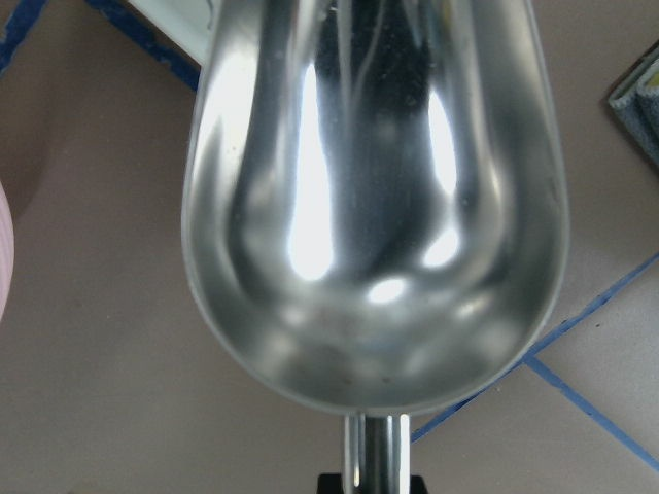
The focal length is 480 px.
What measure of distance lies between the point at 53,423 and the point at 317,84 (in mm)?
350

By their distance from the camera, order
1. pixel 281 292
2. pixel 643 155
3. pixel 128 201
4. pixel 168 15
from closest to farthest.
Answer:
1. pixel 281 292
2. pixel 168 15
3. pixel 128 201
4. pixel 643 155

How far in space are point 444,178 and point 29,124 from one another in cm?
22.4

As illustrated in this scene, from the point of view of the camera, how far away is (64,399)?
1.140 ft

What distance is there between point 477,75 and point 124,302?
257 mm

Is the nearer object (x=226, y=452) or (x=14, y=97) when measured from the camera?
(x=14, y=97)

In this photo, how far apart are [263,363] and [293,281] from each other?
0.02 m

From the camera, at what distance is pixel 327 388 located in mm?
123

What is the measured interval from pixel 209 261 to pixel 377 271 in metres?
0.05

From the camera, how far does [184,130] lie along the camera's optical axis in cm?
26.0

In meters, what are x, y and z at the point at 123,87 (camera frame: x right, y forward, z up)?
(-0.107, 0.246, 0.081)

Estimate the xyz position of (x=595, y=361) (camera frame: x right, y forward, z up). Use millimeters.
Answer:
(220, 395, -97)

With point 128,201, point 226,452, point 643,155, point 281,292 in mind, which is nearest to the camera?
point 281,292

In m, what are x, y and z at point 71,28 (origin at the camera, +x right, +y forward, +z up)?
(-0.125, 0.229, 0.105)

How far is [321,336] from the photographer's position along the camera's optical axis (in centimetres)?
12.8

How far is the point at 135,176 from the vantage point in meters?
0.27

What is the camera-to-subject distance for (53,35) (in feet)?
0.75

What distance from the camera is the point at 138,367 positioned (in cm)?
34.1

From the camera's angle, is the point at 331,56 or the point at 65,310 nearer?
the point at 331,56

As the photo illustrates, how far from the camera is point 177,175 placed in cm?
27.3

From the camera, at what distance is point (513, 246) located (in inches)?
6.05

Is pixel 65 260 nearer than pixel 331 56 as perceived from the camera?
No

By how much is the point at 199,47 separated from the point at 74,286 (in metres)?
0.17
